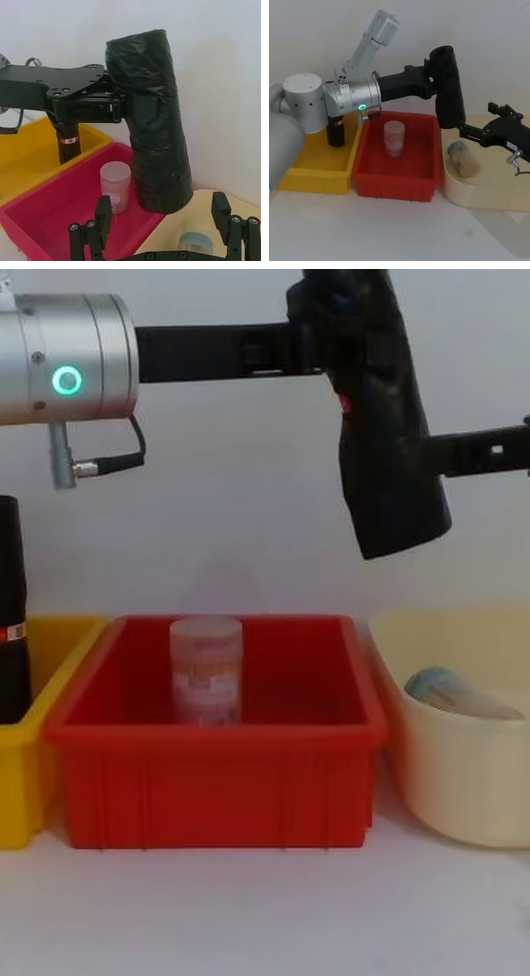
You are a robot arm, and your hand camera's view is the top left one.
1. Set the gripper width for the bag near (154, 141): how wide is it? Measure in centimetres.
4.2 centimetres
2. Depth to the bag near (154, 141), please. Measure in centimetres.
19.2 centimetres
